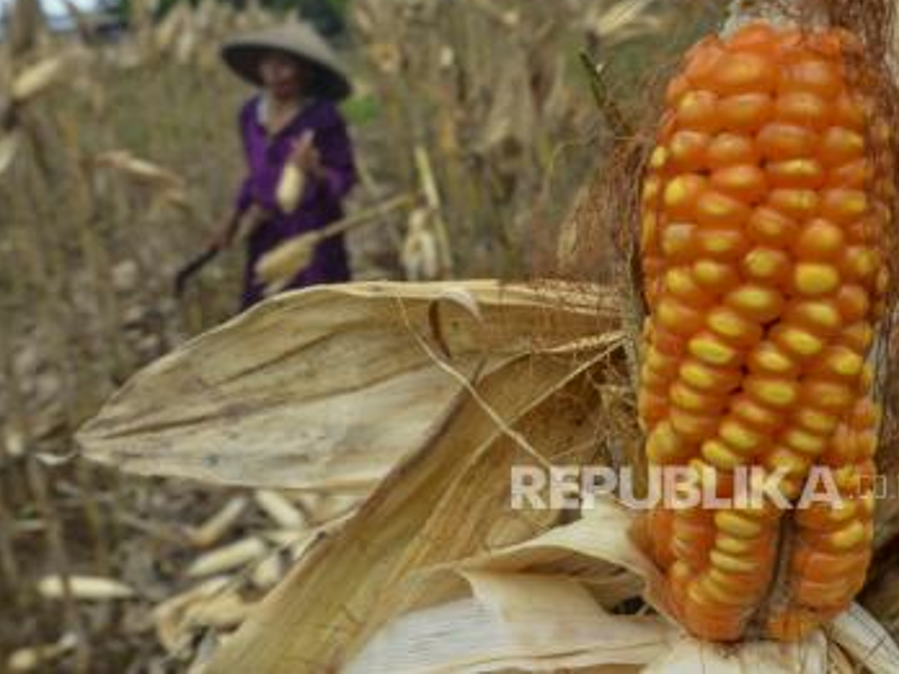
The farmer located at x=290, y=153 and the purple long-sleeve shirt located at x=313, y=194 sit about 15 cm from each other.
